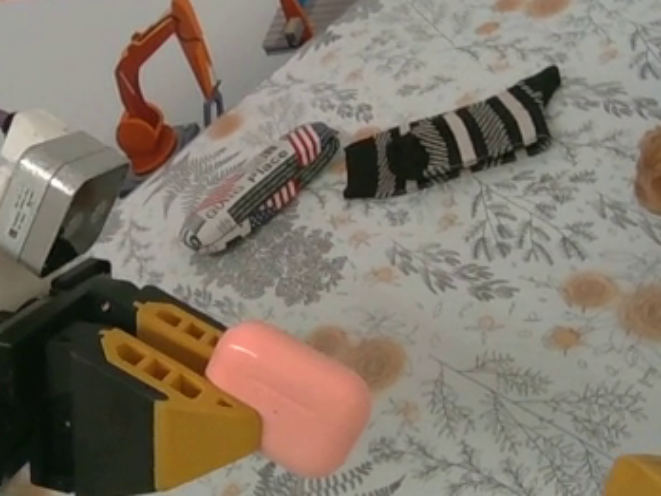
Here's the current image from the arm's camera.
Estimate the camera's range to the surface at (468, 0).
About 0.763 m
Check if the surface at (386, 451) is closer to camera than the surface at (38, 381). Answer yes or no.
No
How far does the camera sit from the surface at (194, 160)?
About 0.753 m
Is the surface at (582, 267) more distant from the camera than 1 m? Answer yes or no.
No
The surface at (616, 137) and the surface at (206, 78): which of them is farther from the lens?
The surface at (206, 78)
